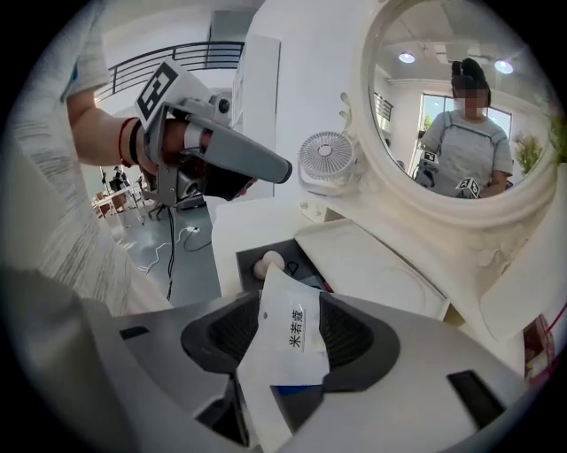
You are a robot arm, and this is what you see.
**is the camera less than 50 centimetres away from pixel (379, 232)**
Yes.

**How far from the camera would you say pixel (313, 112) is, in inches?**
About 20.0 inches.

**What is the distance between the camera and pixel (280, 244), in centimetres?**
About 23.6 centimetres.

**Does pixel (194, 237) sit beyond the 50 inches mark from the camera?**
Yes.

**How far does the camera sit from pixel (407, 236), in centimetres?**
About 22.4 centimetres.

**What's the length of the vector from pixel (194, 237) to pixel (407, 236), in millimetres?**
About 1919 millimetres.

